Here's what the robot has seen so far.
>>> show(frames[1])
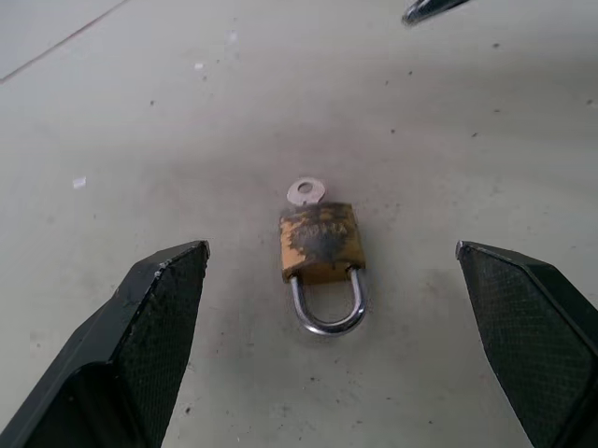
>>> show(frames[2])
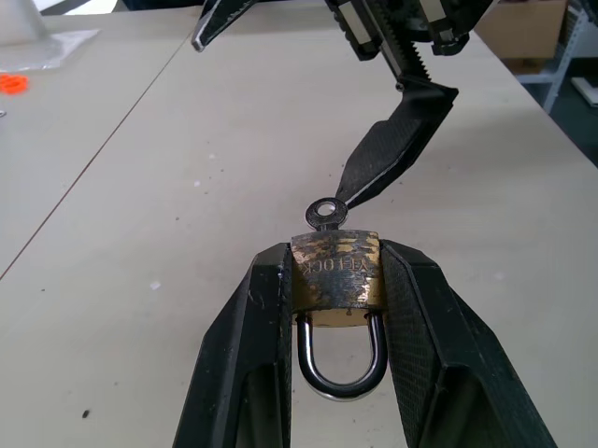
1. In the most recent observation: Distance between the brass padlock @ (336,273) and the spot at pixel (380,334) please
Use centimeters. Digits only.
1.7
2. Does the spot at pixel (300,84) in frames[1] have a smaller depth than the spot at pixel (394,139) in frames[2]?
No.
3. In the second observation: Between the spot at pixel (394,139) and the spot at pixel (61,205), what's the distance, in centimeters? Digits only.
23.9
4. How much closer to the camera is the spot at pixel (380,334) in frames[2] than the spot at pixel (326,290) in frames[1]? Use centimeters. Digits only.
2.2
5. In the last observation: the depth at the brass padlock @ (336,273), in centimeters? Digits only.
8.9
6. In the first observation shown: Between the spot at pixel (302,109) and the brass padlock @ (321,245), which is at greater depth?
spot at pixel (302,109)
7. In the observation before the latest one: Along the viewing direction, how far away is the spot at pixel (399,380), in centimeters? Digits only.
9.1
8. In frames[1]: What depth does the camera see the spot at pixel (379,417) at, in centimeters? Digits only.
8.6
